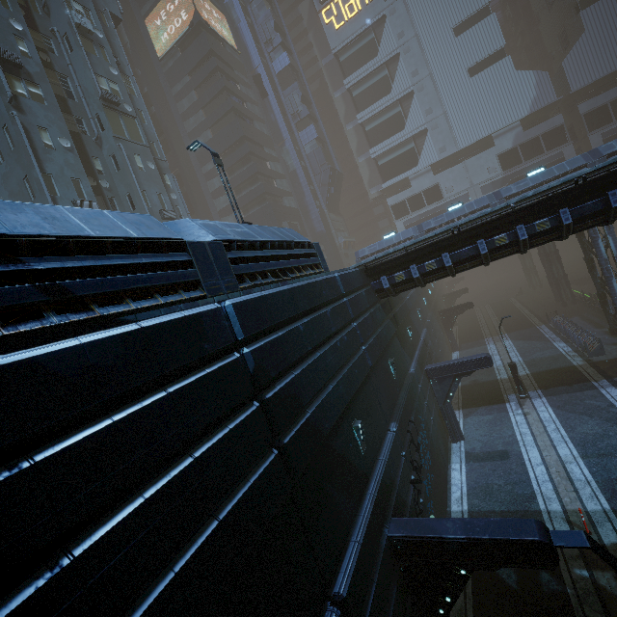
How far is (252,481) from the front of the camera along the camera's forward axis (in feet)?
16.0

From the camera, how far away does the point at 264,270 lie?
7.93 metres

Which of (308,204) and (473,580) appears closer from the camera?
(473,580)

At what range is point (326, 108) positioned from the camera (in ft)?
218

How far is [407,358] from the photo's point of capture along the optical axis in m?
16.8

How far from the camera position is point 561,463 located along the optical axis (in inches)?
571

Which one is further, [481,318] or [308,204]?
[308,204]

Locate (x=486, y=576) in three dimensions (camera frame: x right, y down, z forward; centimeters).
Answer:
(629, 950, 1091)

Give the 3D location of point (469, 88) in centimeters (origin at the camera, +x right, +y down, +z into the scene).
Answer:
(2280, -3128, 4381)

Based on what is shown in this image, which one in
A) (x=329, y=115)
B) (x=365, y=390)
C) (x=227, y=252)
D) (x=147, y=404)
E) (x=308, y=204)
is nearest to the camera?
(x=147, y=404)

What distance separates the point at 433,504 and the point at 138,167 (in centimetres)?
2786

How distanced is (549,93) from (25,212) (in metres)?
57.3

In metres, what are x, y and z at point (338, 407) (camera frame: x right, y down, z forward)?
(0.79, 2.57, 8.03)

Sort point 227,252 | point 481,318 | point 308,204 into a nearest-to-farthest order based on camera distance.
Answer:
point 227,252 < point 481,318 < point 308,204

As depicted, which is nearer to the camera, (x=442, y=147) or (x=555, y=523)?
(x=555, y=523)

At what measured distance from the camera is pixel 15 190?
695 inches

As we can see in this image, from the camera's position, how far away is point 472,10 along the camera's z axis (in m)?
42.1

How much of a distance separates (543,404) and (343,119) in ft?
176

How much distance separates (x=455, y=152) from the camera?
45781 millimetres

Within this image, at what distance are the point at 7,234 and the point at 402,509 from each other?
11155 millimetres

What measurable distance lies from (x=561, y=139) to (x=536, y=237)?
42966 mm

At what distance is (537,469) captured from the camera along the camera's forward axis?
14.6m

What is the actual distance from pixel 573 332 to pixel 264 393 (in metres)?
30.5
